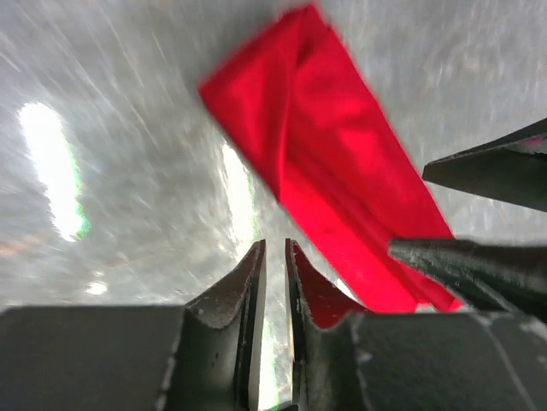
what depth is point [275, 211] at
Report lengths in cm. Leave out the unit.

21.8

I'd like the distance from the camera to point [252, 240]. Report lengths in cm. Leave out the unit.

21.8

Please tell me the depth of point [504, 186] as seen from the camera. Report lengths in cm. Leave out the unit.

17.4

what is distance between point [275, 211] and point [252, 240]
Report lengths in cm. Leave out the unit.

2.4

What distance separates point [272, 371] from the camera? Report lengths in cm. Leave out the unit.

26.1

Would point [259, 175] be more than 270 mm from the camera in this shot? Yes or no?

no

